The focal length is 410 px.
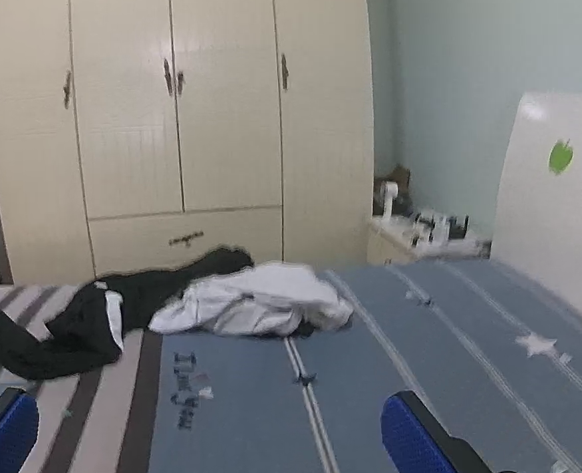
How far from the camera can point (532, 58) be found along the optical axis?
1.107m

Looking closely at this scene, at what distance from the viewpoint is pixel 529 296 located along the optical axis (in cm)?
98.0

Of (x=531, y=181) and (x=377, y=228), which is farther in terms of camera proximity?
(x=377, y=228)

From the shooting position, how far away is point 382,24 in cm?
210.0

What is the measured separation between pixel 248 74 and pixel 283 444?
4.518ft

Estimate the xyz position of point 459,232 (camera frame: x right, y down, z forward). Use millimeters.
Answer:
(589, -23, 1348)

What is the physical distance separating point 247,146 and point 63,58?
82.6 centimetres

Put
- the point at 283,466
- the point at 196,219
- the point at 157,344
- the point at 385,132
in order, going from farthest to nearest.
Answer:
the point at 385,132
the point at 196,219
the point at 157,344
the point at 283,466

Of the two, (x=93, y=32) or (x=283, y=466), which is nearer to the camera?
(x=283, y=466)

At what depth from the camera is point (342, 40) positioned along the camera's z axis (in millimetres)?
1570

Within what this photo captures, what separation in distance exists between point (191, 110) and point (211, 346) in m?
1.066

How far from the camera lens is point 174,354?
0.712m

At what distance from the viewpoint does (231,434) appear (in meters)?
0.527

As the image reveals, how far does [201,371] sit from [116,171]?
111.0cm

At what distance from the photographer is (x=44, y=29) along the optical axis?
1.285 m

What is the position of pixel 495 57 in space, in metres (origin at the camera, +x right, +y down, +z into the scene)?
(0.790, -0.667, 1.308)

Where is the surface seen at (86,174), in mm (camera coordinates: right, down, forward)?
(-799, -260, 1483)

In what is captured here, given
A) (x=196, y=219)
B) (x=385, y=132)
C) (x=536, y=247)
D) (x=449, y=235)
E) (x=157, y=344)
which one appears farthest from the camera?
(x=385, y=132)

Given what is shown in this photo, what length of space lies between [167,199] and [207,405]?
114.2 cm

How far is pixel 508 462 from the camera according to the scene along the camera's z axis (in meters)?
0.462

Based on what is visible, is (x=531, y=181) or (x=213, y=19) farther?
(x=213, y=19)

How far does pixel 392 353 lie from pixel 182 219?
1120 mm

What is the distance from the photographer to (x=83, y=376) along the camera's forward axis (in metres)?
0.621
